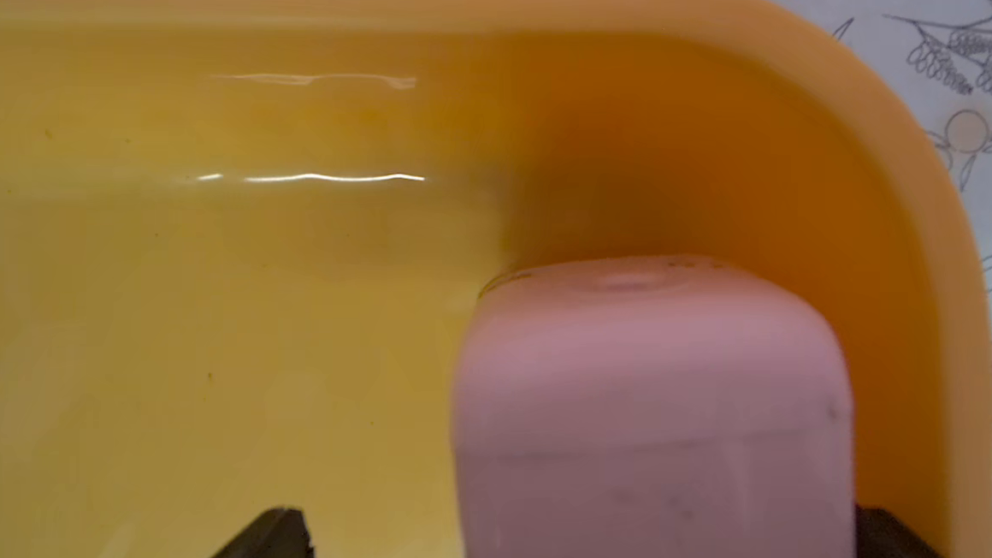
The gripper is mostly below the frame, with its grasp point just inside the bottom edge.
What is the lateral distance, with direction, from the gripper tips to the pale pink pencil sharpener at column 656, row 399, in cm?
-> right 1.0 centimetres
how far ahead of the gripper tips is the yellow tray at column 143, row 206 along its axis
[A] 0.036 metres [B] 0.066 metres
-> [B] 0.066 metres
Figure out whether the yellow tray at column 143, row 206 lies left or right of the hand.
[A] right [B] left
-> [B] left
